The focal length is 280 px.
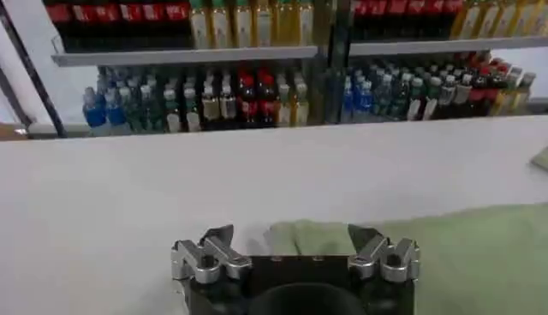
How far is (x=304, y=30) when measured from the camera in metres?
0.988

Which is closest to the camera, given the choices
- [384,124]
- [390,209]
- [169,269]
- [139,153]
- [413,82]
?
[169,269]

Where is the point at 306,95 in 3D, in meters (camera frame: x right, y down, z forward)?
(0.124, -0.259, 1.113)

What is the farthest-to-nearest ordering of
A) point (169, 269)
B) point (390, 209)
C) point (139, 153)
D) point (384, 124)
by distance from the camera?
1. point (384, 124)
2. point (139, 153)
3. point (390, 209)
4. point (169, 269)

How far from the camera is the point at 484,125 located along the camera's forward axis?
396 millimetres

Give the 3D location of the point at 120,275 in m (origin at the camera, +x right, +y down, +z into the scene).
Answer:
(-0.114, 0.084, 0.207)

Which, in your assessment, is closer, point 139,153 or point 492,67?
point 139,153

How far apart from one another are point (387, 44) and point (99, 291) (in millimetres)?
1110

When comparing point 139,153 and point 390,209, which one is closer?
point 390,209

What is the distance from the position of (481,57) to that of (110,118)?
1.610m

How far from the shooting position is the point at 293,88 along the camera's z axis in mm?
1133

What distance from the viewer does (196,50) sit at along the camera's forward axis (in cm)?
96.2

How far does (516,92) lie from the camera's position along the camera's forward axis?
1212 mm

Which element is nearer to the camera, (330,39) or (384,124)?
(384,124)

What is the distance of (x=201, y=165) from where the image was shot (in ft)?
1.039

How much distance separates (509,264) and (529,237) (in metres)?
0.043

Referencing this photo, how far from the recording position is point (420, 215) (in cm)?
25.7

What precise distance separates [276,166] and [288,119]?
859 mm

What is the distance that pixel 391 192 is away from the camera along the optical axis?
0.928ft

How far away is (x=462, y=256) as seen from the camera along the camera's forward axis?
0.221 m

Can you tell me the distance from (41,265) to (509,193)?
421mm

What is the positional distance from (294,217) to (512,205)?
8.33 inches

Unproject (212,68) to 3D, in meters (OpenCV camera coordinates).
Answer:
(-0.270, -0.407, 1.232)
